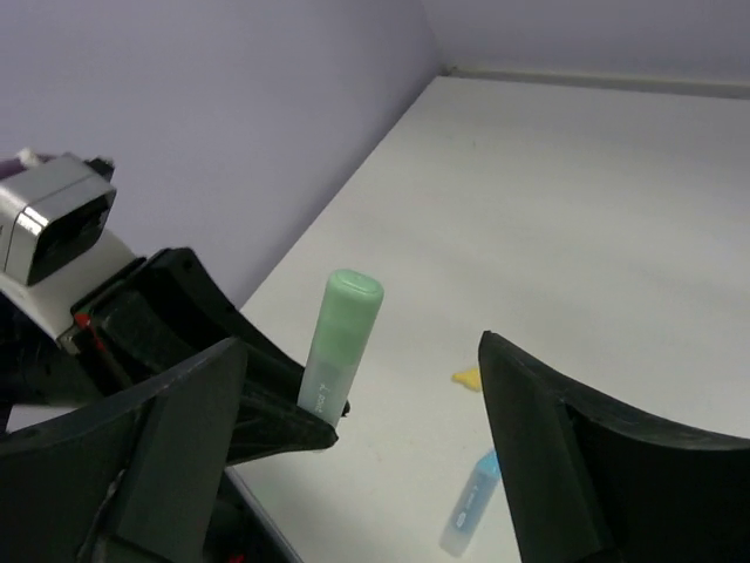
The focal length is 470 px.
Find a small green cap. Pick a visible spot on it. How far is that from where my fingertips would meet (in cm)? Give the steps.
Where the fingertips would meet: pixel (361, 345), depth ≈ 14.9 cm
Small green cap: pixel (353, 298), depth ≈ 18.4 cm
Ahead = object depth − fingertip depth = 18.4 − 14.9 = 3.5 cm
Right of the fingertips ≈ -0.4 cm
Down from the fingertips ≈ -1.4 cm
Distance = √(ahead² + right² + down²) = √(3.5² + (-0.4)² + (-1.4)²) = 3.8 cm
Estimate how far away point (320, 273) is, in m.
0.681
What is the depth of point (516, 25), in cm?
72.2
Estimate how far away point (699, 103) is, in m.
0.537
